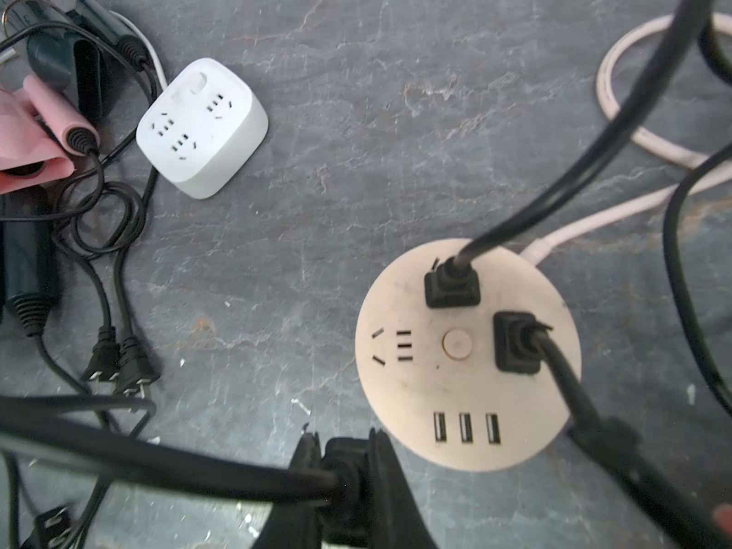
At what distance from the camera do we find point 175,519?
195mm

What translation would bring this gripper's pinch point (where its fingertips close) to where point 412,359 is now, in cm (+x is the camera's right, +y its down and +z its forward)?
(3.0, -0.9, 6.9)

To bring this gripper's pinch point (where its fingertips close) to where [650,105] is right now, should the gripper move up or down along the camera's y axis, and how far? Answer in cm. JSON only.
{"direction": "up", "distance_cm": 8.2}

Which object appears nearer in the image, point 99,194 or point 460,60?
point 460,60

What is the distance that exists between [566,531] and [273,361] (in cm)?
18.1

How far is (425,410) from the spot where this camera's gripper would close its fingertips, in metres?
0.07

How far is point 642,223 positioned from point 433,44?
18.7 cm

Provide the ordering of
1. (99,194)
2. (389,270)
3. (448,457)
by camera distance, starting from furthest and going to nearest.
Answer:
(99,194) > (389,270) > (448,457)

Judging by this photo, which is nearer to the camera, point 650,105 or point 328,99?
point 650,105

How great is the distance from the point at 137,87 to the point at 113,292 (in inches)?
8.53

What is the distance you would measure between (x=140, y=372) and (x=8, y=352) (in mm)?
174

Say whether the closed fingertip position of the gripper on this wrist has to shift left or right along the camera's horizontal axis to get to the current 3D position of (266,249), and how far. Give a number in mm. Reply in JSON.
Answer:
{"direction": "left", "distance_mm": 71}

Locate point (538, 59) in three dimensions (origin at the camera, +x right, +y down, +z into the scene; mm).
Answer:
(121, -142, 226)

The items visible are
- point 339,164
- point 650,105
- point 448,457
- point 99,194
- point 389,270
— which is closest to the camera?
point 650,105

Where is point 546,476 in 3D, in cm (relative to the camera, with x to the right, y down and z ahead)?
(9.2, 9.7, 16.5)

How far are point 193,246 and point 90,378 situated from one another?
11.5 centimetres

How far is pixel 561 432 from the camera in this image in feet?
0.55

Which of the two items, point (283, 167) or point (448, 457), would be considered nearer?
point (448, 457)

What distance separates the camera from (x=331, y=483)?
70 mm

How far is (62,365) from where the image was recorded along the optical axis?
0.804 feet

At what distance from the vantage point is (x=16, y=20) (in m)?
0.29

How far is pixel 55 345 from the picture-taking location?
252 mm

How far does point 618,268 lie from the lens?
18.3 centimetres

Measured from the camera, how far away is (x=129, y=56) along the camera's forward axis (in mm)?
295

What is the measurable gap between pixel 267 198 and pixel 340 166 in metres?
0.06

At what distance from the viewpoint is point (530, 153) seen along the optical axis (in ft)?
0.69

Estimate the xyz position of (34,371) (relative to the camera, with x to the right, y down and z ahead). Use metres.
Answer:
(-0.294, 0.080, 0.249)
